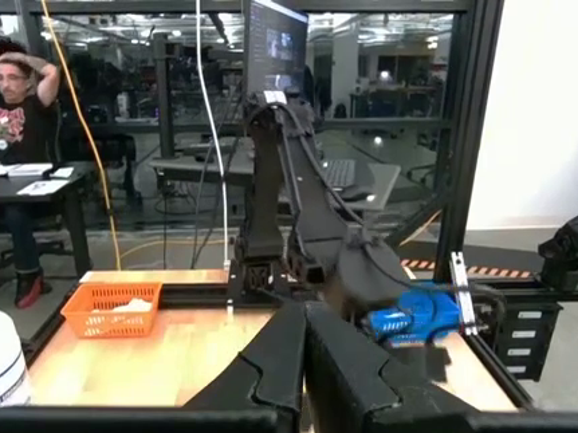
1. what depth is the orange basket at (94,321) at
~29.4 in
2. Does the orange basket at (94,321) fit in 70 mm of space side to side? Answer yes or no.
no
